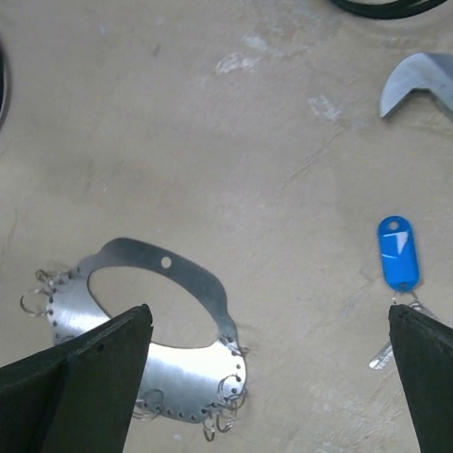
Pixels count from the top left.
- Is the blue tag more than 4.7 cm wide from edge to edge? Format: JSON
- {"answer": false}
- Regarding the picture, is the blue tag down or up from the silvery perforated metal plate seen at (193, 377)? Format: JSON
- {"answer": "up"}
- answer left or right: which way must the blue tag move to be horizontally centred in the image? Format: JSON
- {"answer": "left"}
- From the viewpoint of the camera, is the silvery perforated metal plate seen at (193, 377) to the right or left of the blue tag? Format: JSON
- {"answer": "left"}
